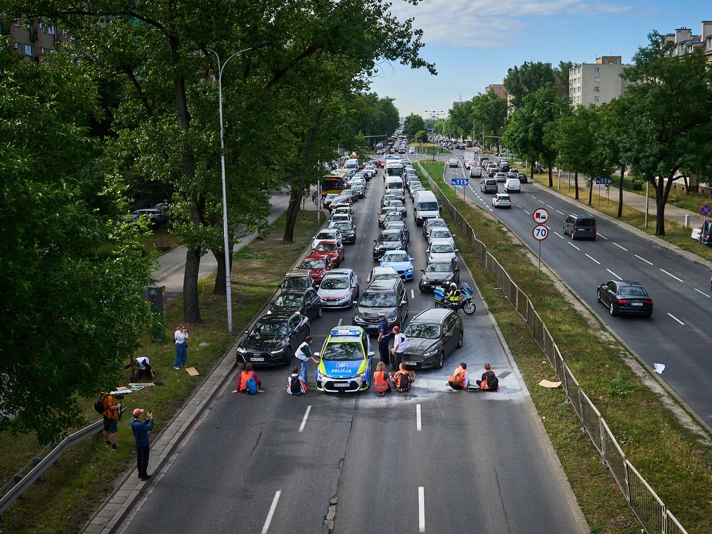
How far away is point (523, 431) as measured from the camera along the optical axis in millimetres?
18112

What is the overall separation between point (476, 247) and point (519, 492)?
99.6 feet

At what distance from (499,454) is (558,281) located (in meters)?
22.4

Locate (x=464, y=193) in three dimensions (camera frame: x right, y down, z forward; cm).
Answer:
(1102, -748, 7428)

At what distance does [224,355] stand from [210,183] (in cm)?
685

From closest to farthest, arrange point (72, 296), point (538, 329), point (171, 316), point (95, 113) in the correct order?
point (72, 296) < point (95, 113) < point (538, 329) < point (171, 316)

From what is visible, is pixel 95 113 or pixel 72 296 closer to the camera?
pixel 72 296

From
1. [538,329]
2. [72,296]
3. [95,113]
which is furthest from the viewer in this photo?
[538,329]

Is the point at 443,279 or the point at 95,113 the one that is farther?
the point at 443,279

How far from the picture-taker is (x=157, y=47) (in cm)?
2685

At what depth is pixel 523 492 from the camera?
1480 cm

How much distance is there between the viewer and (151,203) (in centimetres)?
6453

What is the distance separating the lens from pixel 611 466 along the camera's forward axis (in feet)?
49.5

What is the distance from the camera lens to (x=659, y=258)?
143 feet

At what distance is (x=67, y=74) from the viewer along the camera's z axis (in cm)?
1786

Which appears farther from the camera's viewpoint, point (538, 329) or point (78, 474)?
point (538, 329)

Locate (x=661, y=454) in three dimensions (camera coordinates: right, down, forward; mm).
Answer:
(6669, 4101, 15847)

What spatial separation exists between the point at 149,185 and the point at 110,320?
2020 inches

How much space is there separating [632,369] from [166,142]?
18.4m

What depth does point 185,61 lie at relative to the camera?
87.3 feet

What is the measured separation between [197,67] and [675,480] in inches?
842

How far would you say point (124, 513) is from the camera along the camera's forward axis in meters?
14.2

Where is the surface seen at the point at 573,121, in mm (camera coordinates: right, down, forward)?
(20574, -13816, 68950)
